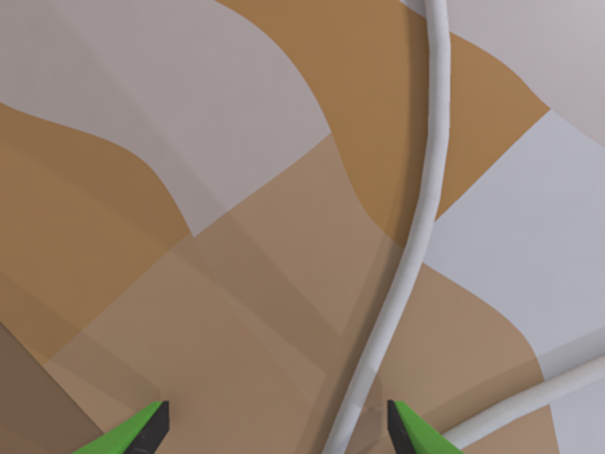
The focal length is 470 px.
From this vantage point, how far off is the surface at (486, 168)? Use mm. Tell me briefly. From the lens, the surface at (486, 168) is about 143 mm away.
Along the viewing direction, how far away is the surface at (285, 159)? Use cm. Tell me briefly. The camera sees the surface at (285, 159) at a depth of 14.2 cm.
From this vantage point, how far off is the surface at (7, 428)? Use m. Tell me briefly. The surface at (7, 428) appears at a camera distance of 0.145 m.
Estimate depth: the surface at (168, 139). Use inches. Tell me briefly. The estimated depth of the surface at (168, 139) from the camera is 5.6 in.
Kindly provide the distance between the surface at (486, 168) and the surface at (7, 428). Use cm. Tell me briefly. The distance of the surface at (486, 168) from the surface at (7, 428) is about 16.6 cm.
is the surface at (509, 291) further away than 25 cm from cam no
